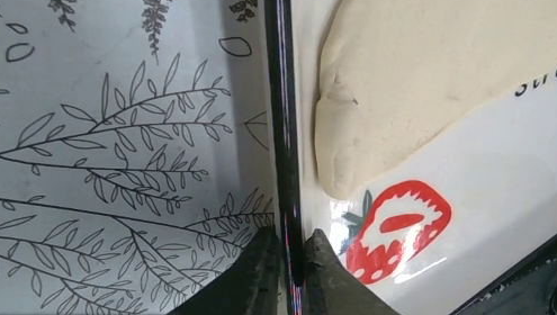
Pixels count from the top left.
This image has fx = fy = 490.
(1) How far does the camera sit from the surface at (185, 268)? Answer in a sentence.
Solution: The surface at (185, 268) lies at roughly 5.4 inches from the camera.
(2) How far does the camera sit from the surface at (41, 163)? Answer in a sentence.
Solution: The surface at (41, 163) lies at roughly 4.1 inches from the camera.
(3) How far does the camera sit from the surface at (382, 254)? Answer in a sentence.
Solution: The surface at (382, 254) lies at roughly 7.4 inches from the camera.
